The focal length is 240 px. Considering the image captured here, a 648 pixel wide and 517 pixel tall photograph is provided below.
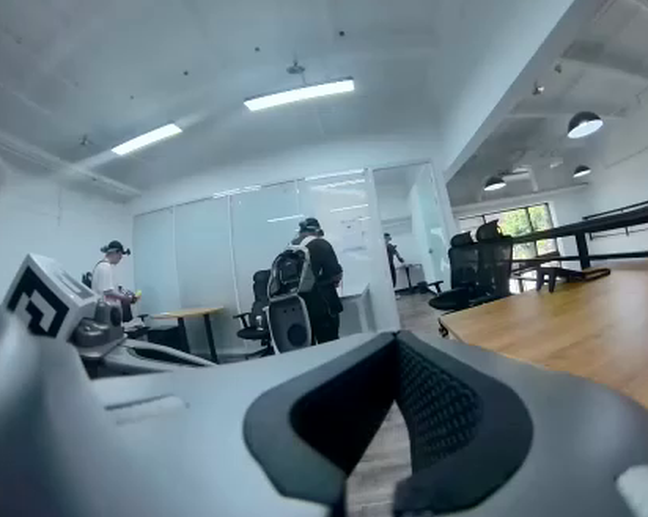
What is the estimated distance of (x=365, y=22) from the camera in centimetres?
198.1

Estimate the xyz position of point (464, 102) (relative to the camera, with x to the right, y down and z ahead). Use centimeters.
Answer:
(149.8, -174.9, 196.4)

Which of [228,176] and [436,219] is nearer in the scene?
[436,219]

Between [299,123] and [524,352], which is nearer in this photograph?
[524,352]

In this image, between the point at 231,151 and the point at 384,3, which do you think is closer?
the point at 384,3

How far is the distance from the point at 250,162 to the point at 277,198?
831 mm

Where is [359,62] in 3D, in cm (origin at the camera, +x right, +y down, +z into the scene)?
(31.8, -262.9, 253.9)

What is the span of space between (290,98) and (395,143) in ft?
5.879

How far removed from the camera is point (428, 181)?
10.908 ft

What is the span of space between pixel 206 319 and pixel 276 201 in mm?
1994

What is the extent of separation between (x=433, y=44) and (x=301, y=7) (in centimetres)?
174.3

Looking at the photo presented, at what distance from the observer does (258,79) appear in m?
2.915

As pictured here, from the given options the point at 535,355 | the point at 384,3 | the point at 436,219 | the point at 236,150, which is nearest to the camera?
the point at 535,355

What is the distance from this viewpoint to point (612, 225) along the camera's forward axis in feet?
2.141

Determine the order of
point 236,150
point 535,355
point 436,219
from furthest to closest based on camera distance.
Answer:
point 236,150, point 436,219, point 535,355

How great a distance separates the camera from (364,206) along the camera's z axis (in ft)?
11.192

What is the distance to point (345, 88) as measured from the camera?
2166 millimetres

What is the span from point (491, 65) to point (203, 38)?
331.8 centimetres

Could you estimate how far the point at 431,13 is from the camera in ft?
5.538

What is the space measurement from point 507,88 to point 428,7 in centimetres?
166.8

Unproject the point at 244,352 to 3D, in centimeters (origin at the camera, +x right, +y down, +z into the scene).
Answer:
(-124.2, 143.6, 371.3)

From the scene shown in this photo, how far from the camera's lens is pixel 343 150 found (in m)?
3.463

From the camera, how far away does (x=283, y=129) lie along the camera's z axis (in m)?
3.692
